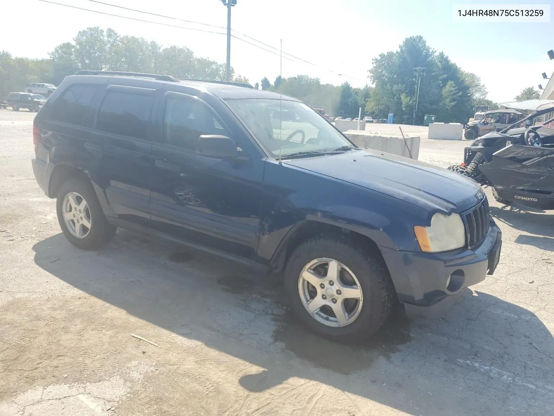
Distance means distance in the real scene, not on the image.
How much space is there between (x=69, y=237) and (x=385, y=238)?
371cm

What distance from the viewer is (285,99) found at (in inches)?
185

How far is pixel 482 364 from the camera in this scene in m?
3.12

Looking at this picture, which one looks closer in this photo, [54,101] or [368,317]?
[368,317]

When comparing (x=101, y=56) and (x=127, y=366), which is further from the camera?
(x=101, y=56)

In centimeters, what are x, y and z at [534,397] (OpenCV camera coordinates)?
(165, 121, 276)

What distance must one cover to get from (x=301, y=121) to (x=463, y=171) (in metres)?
4.97

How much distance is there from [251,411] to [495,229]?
262 cm

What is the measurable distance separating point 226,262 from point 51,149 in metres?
2.38

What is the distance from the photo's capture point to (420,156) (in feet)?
50.7

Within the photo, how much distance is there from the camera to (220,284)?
167 inches

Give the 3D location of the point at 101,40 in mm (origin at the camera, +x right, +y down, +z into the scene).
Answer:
(-31788, -30373, 78438)

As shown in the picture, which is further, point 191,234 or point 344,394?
point 191,234

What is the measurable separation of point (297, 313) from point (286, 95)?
2.56 m

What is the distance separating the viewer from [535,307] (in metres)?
4.02

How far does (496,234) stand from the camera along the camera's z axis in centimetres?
369

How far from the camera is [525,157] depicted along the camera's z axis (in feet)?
21.6

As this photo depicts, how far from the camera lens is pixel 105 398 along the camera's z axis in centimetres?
262

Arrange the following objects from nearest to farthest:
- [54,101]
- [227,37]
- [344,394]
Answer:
[344,394] → [54,101] → [227,37]

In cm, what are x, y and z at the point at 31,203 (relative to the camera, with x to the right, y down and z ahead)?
(-385, -8, 678)

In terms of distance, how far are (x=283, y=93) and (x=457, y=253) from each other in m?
3.00

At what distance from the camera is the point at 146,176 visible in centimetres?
411

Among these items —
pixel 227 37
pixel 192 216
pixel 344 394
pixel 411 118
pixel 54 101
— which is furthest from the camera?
pixel 411 118
